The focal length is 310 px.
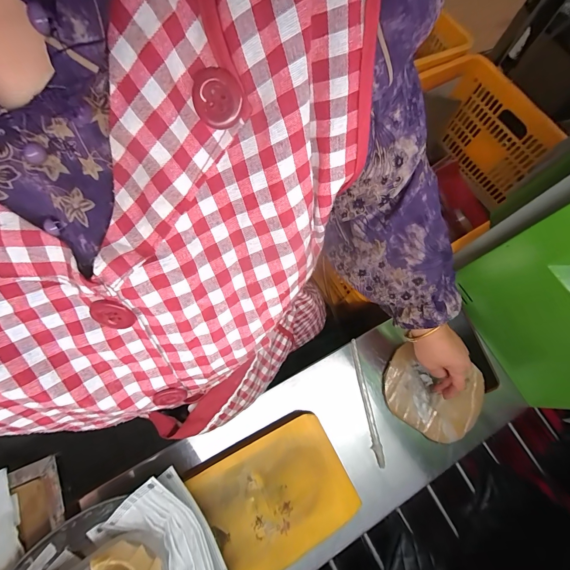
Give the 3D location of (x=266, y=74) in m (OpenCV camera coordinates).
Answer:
(-0.008, -0.090, 0.130)

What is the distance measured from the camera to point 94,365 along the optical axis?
7.43 inches

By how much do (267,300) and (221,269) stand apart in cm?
3.4

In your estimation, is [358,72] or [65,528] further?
[65,528]

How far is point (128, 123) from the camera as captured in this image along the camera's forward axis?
0.447 ft

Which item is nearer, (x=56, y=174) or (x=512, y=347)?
(x=56, y=174)

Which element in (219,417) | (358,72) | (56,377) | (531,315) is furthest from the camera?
(531,315)

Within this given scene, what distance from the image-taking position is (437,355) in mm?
415

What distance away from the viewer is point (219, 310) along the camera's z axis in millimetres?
183

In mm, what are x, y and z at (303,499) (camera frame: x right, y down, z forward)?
(25, 293, 419)

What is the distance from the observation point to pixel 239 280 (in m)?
0.184

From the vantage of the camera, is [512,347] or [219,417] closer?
[219,417]

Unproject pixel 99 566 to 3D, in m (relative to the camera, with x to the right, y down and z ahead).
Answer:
(-0.193, 0.293, 0.318)

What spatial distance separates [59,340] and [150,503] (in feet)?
0.970

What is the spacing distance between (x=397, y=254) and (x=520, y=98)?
77.8 cm

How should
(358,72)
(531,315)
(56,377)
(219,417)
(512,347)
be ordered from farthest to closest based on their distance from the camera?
(512,347) > (531,315) > (219,417) > (56,377) > (358,72)

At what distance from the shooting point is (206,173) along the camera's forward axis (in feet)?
0.511

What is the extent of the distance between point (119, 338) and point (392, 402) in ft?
1.459

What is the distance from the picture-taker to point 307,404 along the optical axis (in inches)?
19.86

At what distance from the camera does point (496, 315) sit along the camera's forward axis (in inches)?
20.08

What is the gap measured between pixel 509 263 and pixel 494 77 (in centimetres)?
67.1

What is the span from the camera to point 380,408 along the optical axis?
494 mm

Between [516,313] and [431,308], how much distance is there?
0.194 meters
